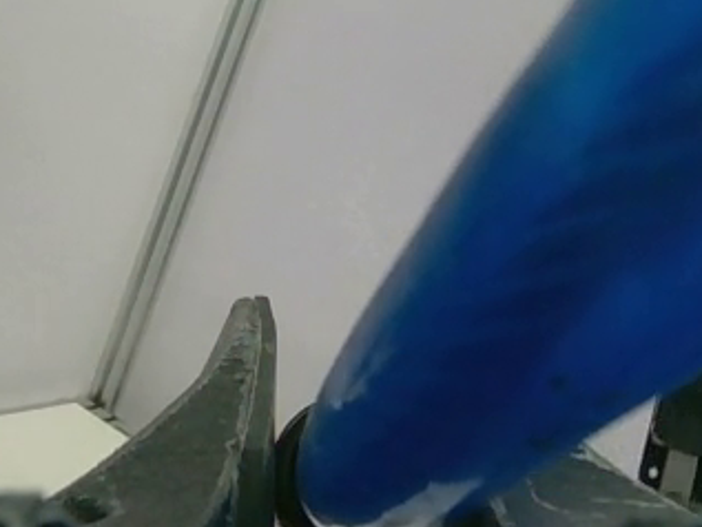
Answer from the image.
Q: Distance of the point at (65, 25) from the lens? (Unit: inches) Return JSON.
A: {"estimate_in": 35.8}
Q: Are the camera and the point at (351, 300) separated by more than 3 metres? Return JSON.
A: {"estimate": false}
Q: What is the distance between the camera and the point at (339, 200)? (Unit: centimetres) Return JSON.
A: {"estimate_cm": 104.0}
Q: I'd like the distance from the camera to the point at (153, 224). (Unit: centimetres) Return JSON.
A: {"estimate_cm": 113.5}
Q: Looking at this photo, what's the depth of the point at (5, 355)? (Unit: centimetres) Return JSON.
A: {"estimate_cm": 102.7}
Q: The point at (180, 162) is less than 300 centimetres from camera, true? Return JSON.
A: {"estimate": true}
